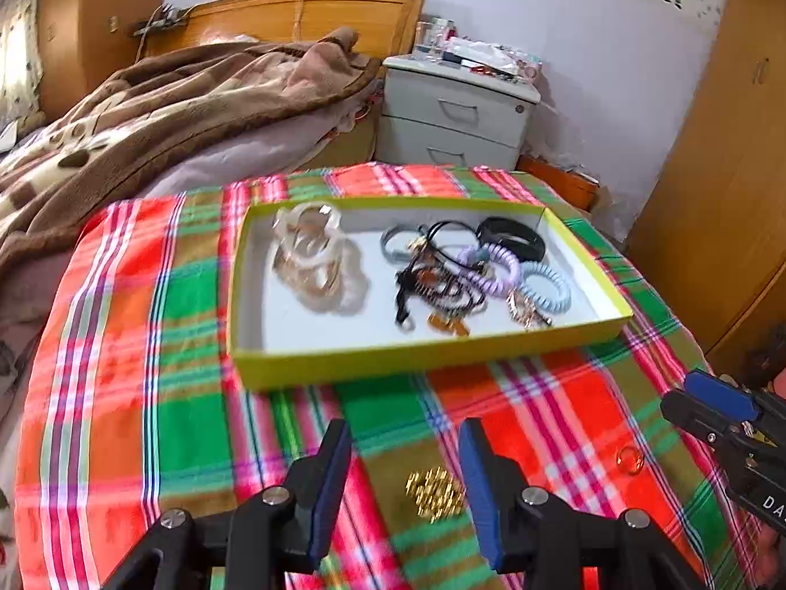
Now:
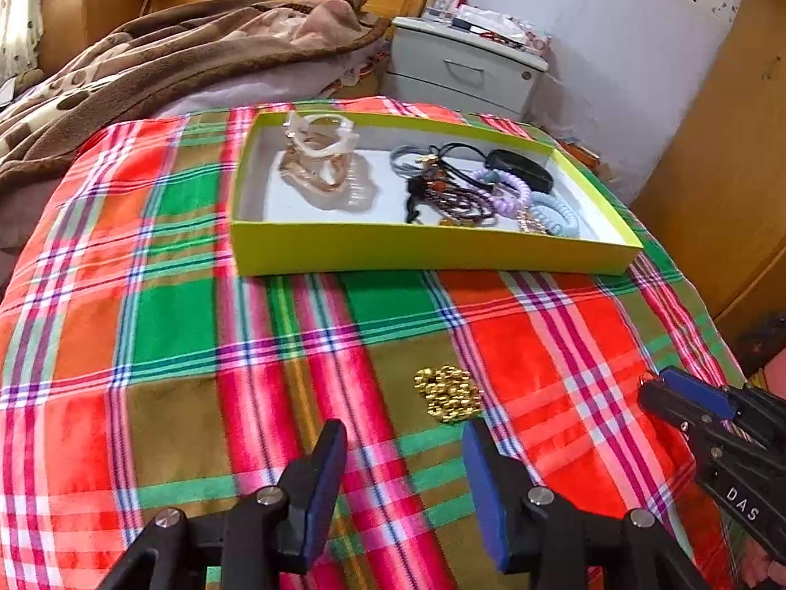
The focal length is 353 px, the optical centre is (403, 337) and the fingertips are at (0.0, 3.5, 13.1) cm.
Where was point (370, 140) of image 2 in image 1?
[361, 222]
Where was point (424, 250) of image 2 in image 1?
[412, 361]
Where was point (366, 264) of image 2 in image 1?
[360, 374]
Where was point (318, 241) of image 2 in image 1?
[314, 362]
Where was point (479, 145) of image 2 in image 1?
[469, 217]
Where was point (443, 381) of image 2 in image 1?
[431, 483]
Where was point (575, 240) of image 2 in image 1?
[562, 325]
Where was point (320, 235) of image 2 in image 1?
[315, 359]
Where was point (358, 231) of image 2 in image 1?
[350, 355]
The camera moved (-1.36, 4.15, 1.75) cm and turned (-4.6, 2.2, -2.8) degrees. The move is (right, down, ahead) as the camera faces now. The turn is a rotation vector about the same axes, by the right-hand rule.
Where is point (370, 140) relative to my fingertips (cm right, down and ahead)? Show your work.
Same point in image 1: (361, 222)
Lens distortion: too large to triangulate
Estimated depth: about 25.6 cm
Right of the camera: about -2.6 cm
Down from the camera: about -16.1 cm
Offset = (right, down, depth) - fingertips = (-2.6, -16.1, 25.6) - (0.0, 3.5, 13.1) = (-2.6, -19.6, 12.5) cm
Between the fingers? no
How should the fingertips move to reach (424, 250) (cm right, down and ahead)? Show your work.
Same point in image 1: (412, 361)
Lens distortion: small
With the camera's turn undone = (412, 361) rotated by (4.6, -2.2, 2.8) degrees = (398, 333)
Parallax in y = 333 - 250 = 83 px
Pixels from centre = 333 - 337 = -4 px
Depth = (focal length * move down - pixels from centre * move ahead) / parallax = (353 * 4.15 - (-4) * 1.75) / 83 = (1464.95 - (-7)) / 83 = 1471.95 / 83 = 17.7 cm
Right of the camera = (x - centre x) * depth / focal length = (424 - 403) * 17.7 / 353 = 1.1 cm
Down from the camera = (y - centre y) * depth / focal length = (250 - 337) * 17.7 / 353 = -4.4 cm
Offset = (right, down, depth) - fingertips = (1.1, -4.4, 17.7) - (0.0, 3.5, 13.1) = (1.1, -7.9, 4.6) cm
Between the fingers? no
